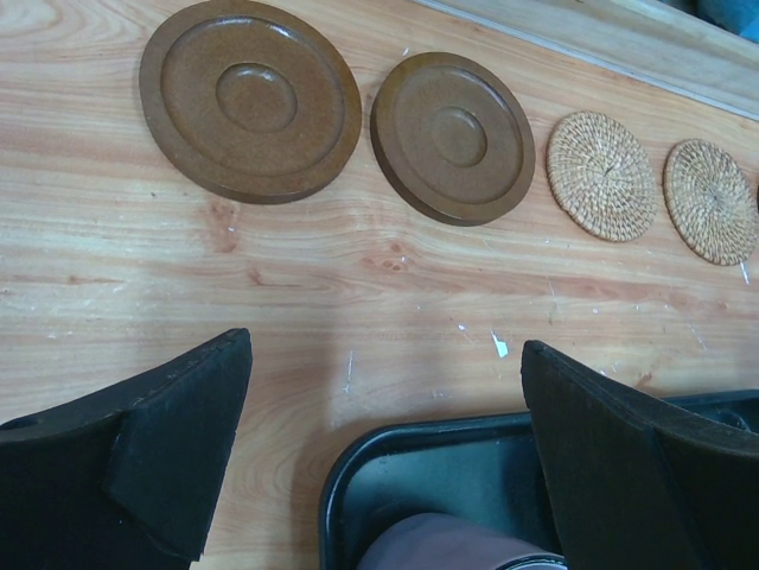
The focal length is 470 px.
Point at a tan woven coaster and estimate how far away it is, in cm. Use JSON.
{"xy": [601, 178], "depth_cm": 32.2}
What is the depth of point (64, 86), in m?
0.209
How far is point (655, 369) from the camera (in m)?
0.314
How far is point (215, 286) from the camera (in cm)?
21.7
